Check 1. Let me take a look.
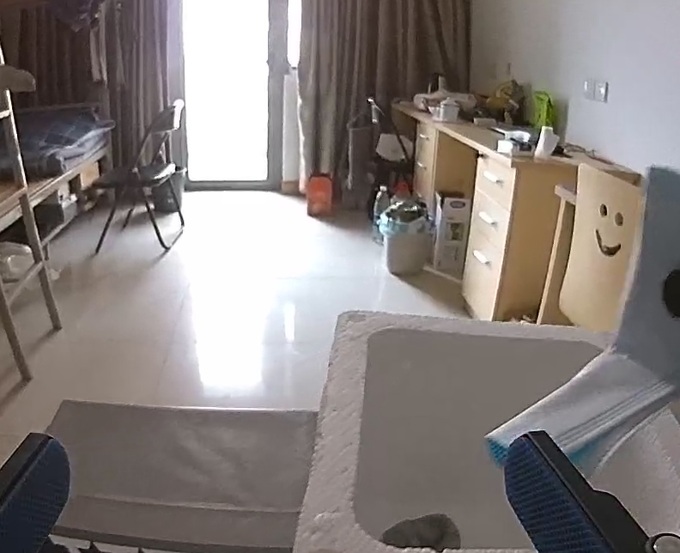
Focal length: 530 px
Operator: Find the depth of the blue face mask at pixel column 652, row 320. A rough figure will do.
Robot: 0.2 m
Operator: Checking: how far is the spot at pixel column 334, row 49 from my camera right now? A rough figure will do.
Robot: 3.3 m
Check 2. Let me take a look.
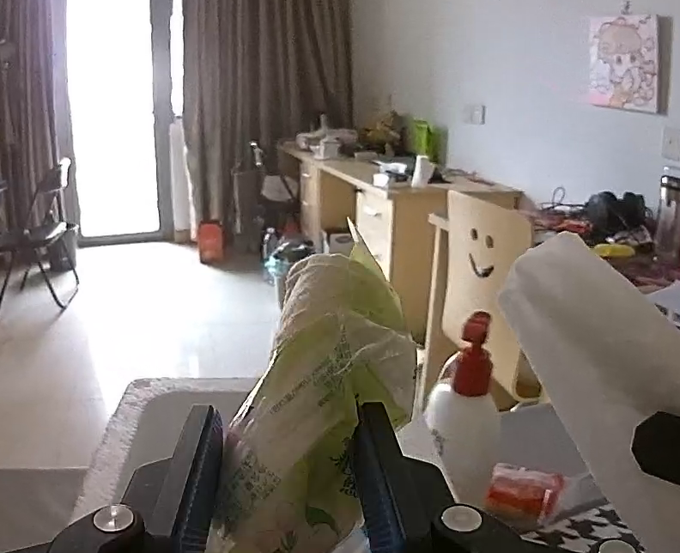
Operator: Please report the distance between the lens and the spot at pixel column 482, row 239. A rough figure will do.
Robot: 1.2 m
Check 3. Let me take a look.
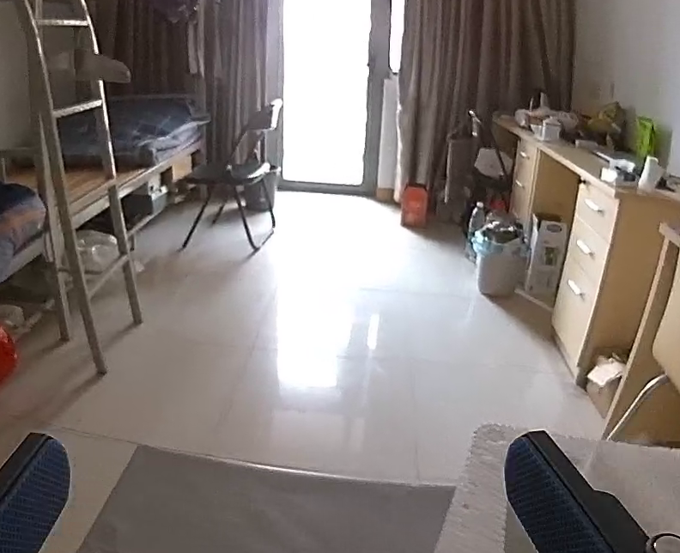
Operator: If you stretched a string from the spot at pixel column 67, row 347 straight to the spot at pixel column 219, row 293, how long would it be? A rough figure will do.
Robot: 0.7 m
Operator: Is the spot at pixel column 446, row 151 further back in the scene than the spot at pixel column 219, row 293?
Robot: Yes
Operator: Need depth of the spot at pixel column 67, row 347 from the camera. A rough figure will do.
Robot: 1.8 m
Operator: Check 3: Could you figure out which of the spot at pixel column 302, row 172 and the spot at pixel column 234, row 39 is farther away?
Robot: The spot at pixel column 302, row 172
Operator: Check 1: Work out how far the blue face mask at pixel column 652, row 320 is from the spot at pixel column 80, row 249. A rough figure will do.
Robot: 2.9 m
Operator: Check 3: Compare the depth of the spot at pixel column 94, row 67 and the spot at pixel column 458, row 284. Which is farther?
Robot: The spot at pixel column 458, row 284
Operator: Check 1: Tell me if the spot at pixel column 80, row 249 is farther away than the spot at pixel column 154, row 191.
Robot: No
